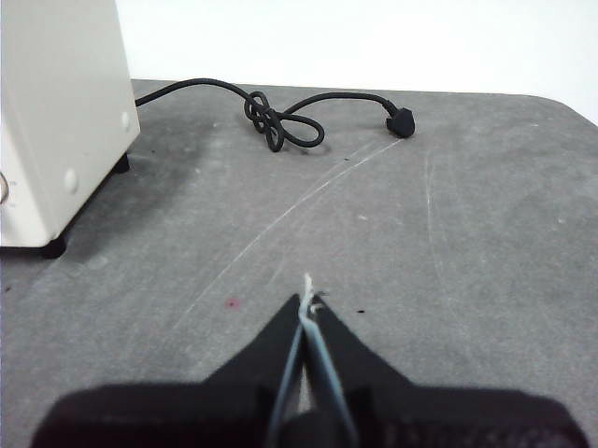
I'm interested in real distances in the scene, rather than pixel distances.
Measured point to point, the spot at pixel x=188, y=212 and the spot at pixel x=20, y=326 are 15.8 cm apart.
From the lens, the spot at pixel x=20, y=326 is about 26.2 cm away.
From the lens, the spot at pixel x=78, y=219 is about 36.4 cm away.
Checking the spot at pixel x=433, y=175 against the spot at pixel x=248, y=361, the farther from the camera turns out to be the spot at pixel x=433, y=175.
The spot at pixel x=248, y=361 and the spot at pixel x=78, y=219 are 33.5 cm apart.
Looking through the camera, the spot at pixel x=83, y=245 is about 33.4 cm away.
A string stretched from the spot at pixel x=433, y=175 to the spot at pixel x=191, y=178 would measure 26.1 cm.
